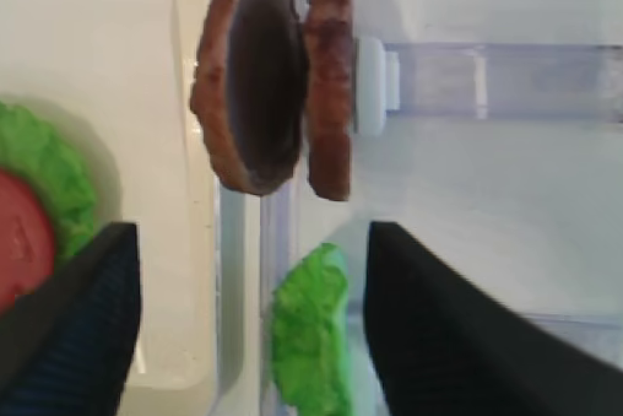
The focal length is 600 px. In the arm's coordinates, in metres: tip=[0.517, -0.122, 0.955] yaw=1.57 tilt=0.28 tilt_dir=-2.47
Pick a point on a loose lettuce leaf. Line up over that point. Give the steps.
Loose lettuce leaf: pixel (312, 352)
Going straight down, the gripper lands at: (308, 144)
Offset right in the image ≈ 0.003 m
Offset up in the image ≈ -0.102 m
Image right, in the arm's axes = (cos(yaw), sin(yaw)) = (cos(1.57), sin(1.57)) = (0.001, 1.000)
Image up, in the arm's axes = (-sin(yaw), cos(yaw)) = (-1.000, 0.001)
Move = offset right × image right + offset up × image up = 0.003 × (0.001, 1.000) + (-0.102) × (-1.000, 0.001) = (0.102, 0.003) m
Goal = tip + move = (0.517, -0.122) + (0.102, 0.003) = (0.619, -0.119) m
Distance to move = √(0.102² + 0.003²) = 0.102 m
Lined up to begin with (within 0.02 m)? 0.102 ≥ 0.02, so no
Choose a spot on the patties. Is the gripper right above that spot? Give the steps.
Patties: pixel (269, 96)
Going straight down, the gripper lands at: (308, 144)
Offset right in the image ≈ -0.013 m
Offset up in the image ≈ 0.023 m
Image right, in the arm's axes = (cos(yaw), sin(yaw)) = (cos(1.57), sin(1.57)) = (0.001, 1.000)
Image up, in the arm's axes = (-sin(yaw), cos(yaw)) = (-1.000, 0.001)
Move = offset right × image right + offset up × image up = -0.013 × (0.001, 1.000) + 0.023 × (-1.000, 0.001) = (-0.023, -0.013) m
Goal = tip + move = (0.517, -0.122) + (-0.023, -0.013) = (0.494, -0.135) m
Distance to move = √((-0.023)² + (-0.013)²) = 0.026 m
Lined up (within 0.02 m)? 0.026 ≥ 0.02, so no
